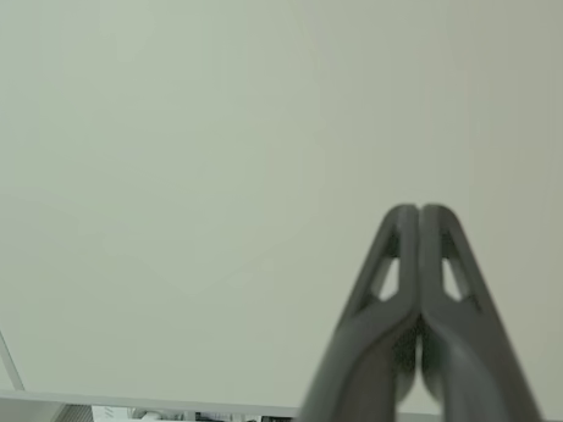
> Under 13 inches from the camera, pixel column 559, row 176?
no
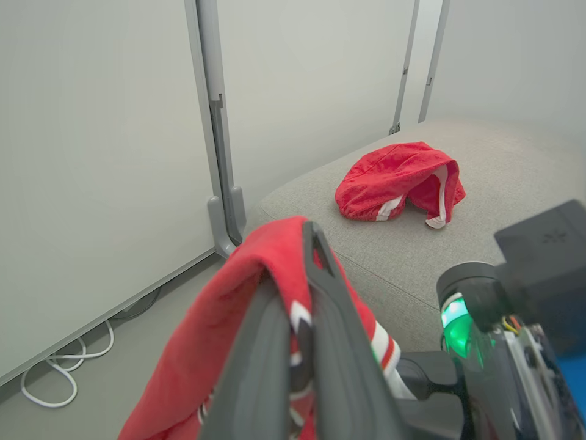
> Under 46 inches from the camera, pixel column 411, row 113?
no
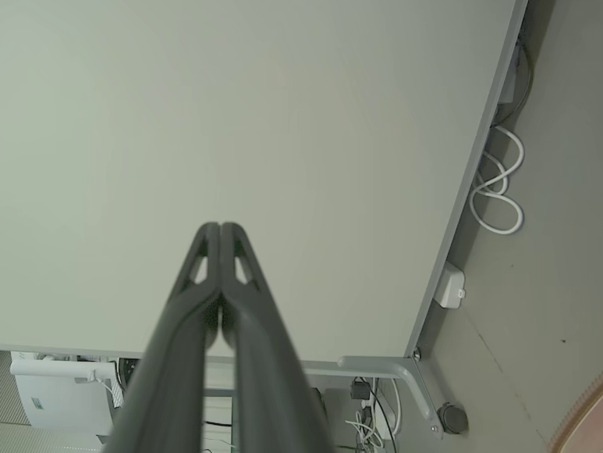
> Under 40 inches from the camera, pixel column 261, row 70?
yes
